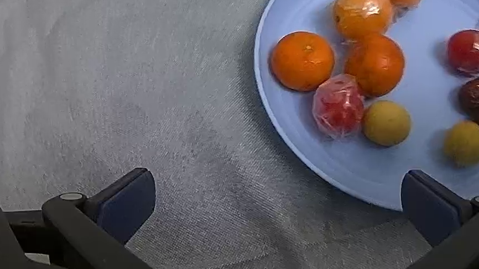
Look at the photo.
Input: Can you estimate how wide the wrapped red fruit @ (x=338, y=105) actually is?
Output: 0.030 m
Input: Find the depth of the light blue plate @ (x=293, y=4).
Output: 0.280 m
